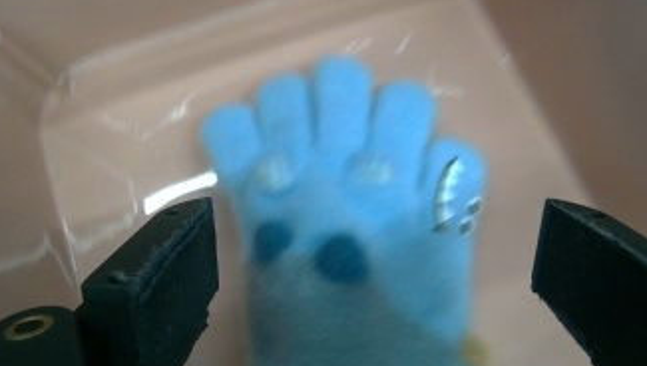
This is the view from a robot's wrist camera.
When you look at this picture and think about how far things are from the camera, which would you say is nearer, point (x=454, y=315) or point (x=325, y=185)?
A: point (x=325, y=185)
B: point (x=454, y=315)
B
Does point (x=369, y=52) lie beyond 0.073m of the camera?
A: Yes
B: No
A
Point (x=78, y=251) is how far from the camera?
A: 0.22m
B: 0.15m
B
depth of point (x=377, y=124)
A: 0.10m
B: 0.04m
C: 0.06m
D: 0.15m
D
Which is closest to the camera between point (x=60, y=86) and point (x=361, y=243)?
A: point (x=60, y=86)
B: point (x=361, y=243)
B
Estimate the real-world distance between point (x=369, y=52) and point (x=60, y=86).
A: 0.05m
B: 0.03m
C: 0.12m
D: 0.01m
C
